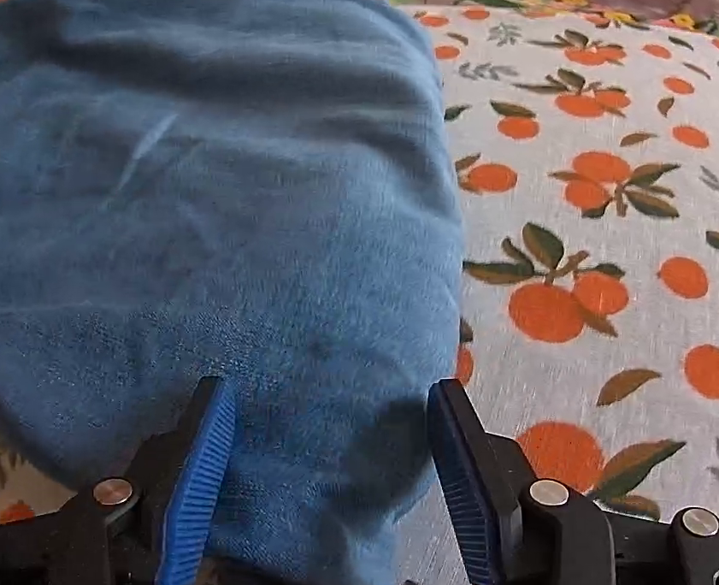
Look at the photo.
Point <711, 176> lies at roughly 184 mm from the camera.
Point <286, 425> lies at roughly 115 mm from the camera.
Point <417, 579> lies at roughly 112 mm from the camera.
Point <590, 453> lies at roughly 125 mm from the camera.
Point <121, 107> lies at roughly 197 mm from the camera.
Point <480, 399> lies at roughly 141 mm from the camera.
